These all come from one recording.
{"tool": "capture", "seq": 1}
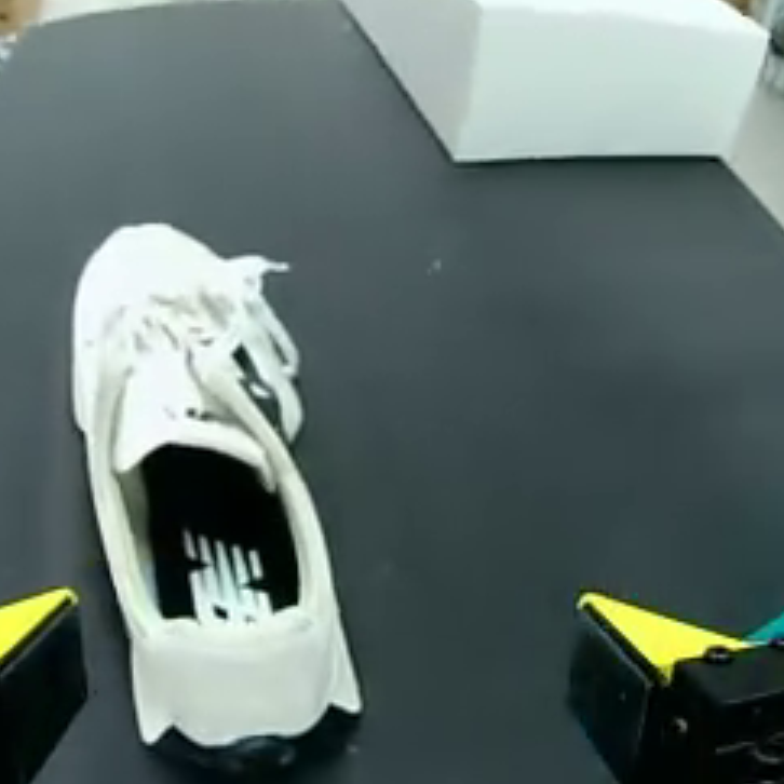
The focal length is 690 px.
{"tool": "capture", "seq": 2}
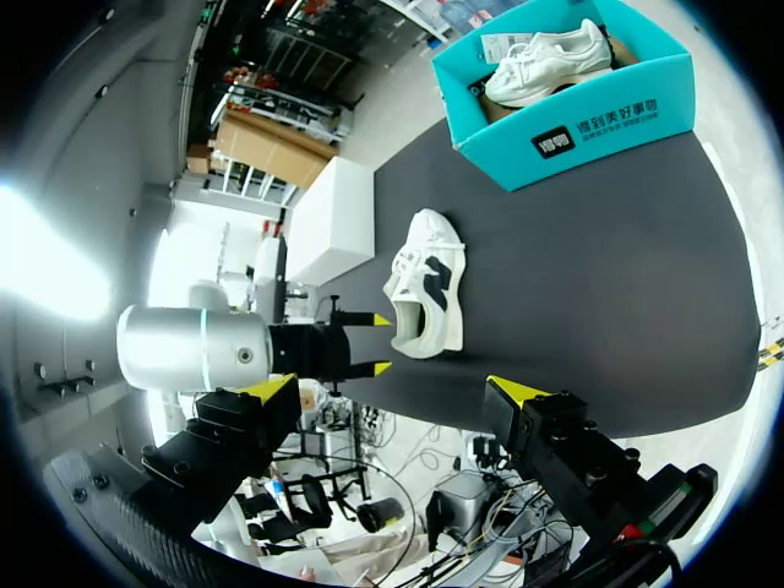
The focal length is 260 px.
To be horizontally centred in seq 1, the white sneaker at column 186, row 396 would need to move right.
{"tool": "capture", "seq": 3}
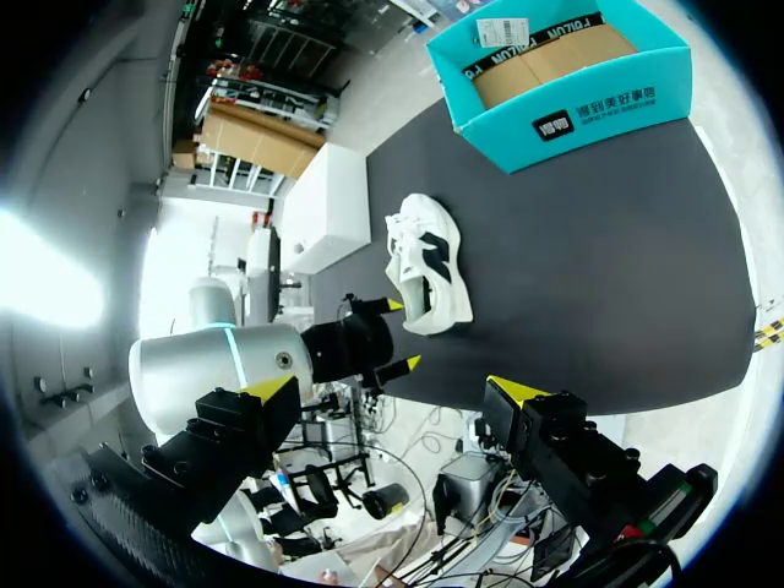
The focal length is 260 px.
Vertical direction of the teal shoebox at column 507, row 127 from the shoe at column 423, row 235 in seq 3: up
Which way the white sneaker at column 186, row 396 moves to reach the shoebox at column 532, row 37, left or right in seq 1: right.
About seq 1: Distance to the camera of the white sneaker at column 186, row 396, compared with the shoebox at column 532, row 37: closer.
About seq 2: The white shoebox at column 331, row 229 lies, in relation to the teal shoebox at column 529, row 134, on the left side of it in the image.
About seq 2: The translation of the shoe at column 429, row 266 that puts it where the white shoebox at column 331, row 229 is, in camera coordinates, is 8.6 in left, 4.4 in up and 7.3 in forward.
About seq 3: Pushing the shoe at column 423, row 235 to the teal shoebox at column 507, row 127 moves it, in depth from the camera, closer
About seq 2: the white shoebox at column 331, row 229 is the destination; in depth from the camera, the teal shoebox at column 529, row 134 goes farther
